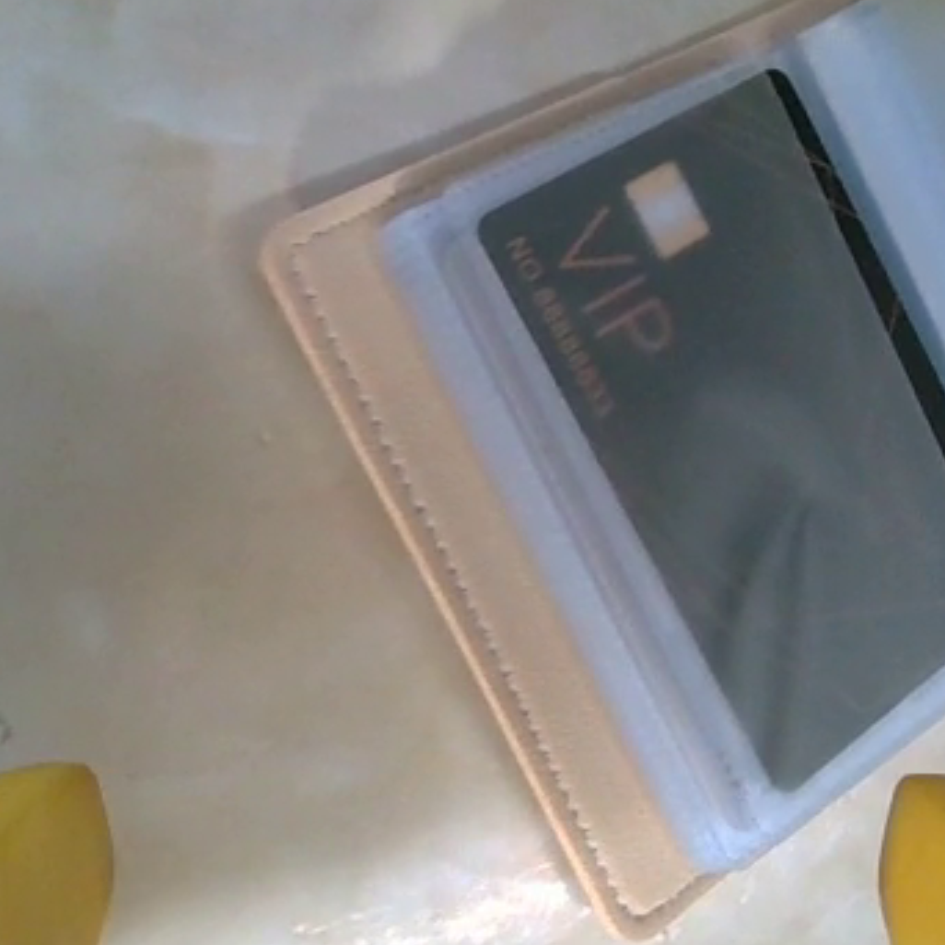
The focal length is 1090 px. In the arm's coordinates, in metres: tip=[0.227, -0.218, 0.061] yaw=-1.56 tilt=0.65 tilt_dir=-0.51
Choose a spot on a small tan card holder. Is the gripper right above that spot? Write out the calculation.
Small tan card holder: pixel (330, 274)
Going straight down, the gripper lands at: (361, 730)
Offset right in the image: about -0.005 m
Offset up in the image: about 0.058 m
Image right, in the arm's axes = (cos(yaw), sin(yaw)) = (cos(-1.56), sin(-1.56)) = (0.011, -1.000)
Image up, in the arm's axes = (-sin(yaw), cos(yaw)) = (1.000, 0.011)
Move = offset right * image right + offset up * image up = -0.005 * (0.011, -1.000) + 0.058 * (1.000, 0.011) = (0.058, 0.006) m
Goal = tip + move = (0.227, -0.218) + (0.058, 0.006) = (0.285, -0.212) m
Distance to move = sqrt(0.058^2 + 0.006^2) = 0.058 m
Lined up (within 0.02 m)? 0.058 >= 0.02, so no
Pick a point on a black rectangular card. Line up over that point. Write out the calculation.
Black rectangular card: pixel (700, 288)
Going straight down, the gripper lands at: (361, 730)
Offset right in the image: about 0.042 m
Offset up in the image: about 0.058 m
Image right, in the arm's axes = (cos(yaw), sin(yaw)) = (cos(-1.56), sin(-1.56)) = (0.011, -1.000)
Image up, in the arm's axes = (-sin(yaw), cos(yaw)) = (1.000, 0.011)
Move = offset right * image right + offset up * image up = 0.042 * (0.011, -1.000) + 0.058 * (1.000, 0.011) = (0.058, -0.041) m
Goal = tip + move = (0.227, -0.218) + (0.058, -0.041) = (0.285, -0.259) m
Distance to move = sqrt(0.058^2 + (-0.041)^2) = 0.071 m
Lined up to begin with (within 0.02 m)? 0.071 >= 0.02, so no
